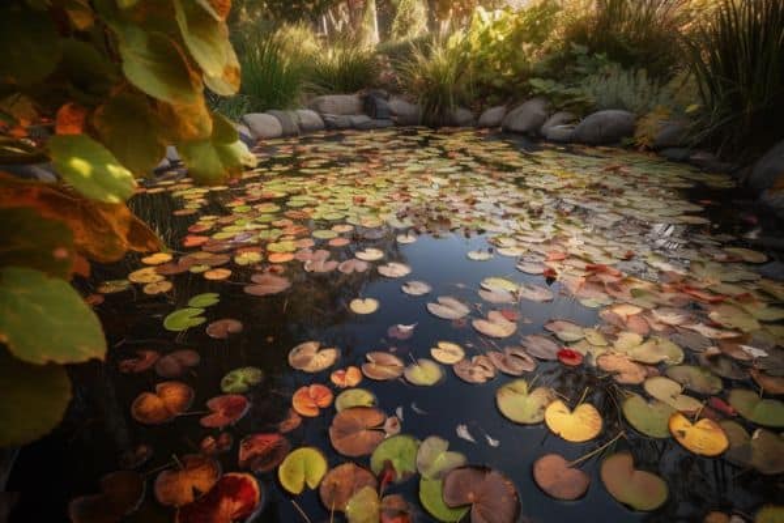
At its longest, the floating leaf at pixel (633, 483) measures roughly 0.136 m.
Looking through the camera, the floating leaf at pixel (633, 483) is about 0.921 m away.
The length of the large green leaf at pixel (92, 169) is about 0.106 m.
